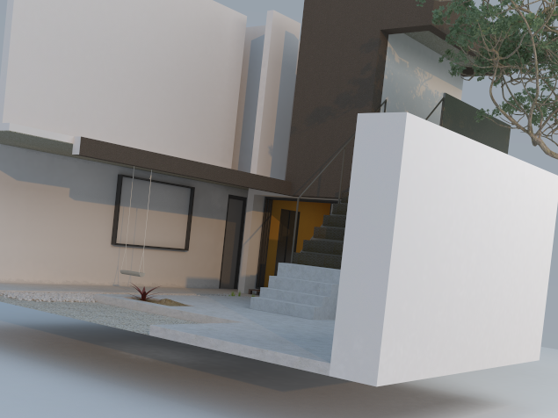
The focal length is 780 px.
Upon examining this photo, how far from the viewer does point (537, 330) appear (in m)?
9.81

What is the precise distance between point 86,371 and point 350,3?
8715 millimetres

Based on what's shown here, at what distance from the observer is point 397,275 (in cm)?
677

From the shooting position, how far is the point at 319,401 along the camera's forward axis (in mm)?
8898

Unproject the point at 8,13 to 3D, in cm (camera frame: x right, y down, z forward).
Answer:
(-425, -306, 1227)

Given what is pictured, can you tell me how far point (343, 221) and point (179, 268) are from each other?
4160mm

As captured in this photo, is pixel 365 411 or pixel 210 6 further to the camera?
pixel 210 6

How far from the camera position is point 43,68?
12.7 metres

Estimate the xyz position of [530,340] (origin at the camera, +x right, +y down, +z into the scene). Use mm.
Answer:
(3108, 1629, 9631)

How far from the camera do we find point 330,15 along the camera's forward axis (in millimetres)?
14866

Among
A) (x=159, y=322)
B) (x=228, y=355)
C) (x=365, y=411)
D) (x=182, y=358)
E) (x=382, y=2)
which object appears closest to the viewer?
(x=365, y=411)

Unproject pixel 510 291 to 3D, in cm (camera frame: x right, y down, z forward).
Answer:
(265, 95, 895)

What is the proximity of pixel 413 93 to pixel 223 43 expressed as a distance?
4.00 metres

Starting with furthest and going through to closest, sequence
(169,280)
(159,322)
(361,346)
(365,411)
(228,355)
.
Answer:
1. (169,280)
2. (228,355)
3. (159,322)
4. (365,411)
5. (361,346)

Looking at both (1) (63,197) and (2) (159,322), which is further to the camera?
(1) (63,197)

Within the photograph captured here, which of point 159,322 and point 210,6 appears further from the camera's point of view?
point 210,6

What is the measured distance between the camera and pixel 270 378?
10052 millimetres

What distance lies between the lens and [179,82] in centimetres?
1522

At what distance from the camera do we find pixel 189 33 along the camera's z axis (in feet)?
50.4

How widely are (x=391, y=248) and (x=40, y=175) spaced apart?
25.7 ft

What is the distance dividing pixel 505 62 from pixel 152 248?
7.11m

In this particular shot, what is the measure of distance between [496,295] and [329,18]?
7.84 meters

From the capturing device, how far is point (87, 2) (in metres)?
13.4
